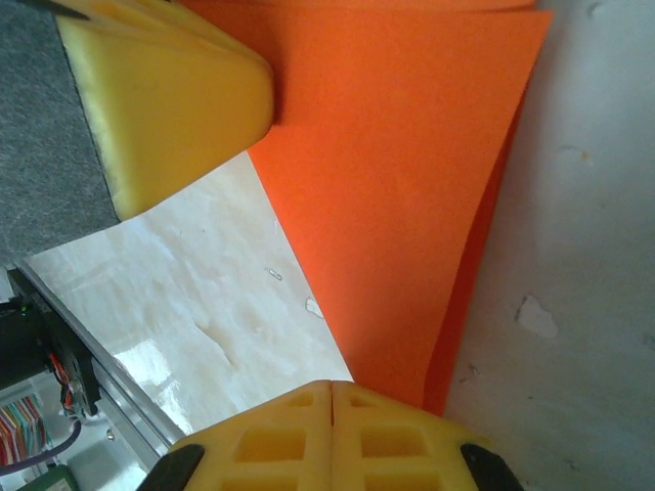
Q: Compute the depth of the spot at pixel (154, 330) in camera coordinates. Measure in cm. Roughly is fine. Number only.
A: 19
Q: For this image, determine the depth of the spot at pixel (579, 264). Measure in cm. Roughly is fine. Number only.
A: 6
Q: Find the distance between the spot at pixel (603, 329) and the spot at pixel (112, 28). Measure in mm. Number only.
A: 90
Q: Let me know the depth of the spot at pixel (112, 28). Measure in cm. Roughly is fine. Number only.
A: 6
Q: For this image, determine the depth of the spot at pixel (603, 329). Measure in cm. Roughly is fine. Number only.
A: 6
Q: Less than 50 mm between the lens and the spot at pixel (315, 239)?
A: no
